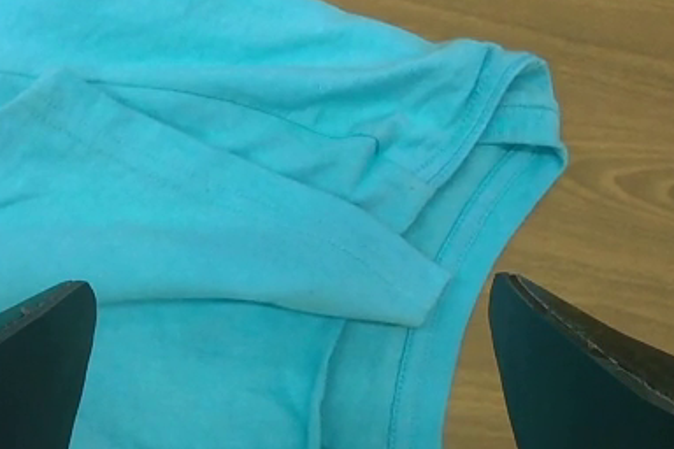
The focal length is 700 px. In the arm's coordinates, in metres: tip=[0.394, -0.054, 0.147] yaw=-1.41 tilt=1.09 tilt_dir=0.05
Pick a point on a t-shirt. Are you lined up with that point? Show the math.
T-shirt: pixel (13, 95)
Where the gripper would land, going straight down: (244, 319)
Gap right in the picture ≈ -0.085 m
Gap up in the picture ≈ 0.079 m
Picture right, in the arm's axes = (cos(yaw), sin(yaw)) = (cos(-1.41), sin(-1.41)) = (0.160, -0.987)
Picture up, in the arm's axes = (-sin(yaw), cos(yaw)) = (0.987, 0.160)
Move = gap right * picture right + gap up * picture up = -0.085 * (0.160, -0.987) + 0.079 * (0.987, 0.160) = (0.064, 0.097) m
Target = tip + move = (0.394, -0.054) + (0.064, 0.097) = (0.458, 0.043) m
Length of the move = sqrt(0.064^2 + 0.097^2) = 0.116 m
Lined up (within 0.02 m)? 0.116 >= 0.02, so no
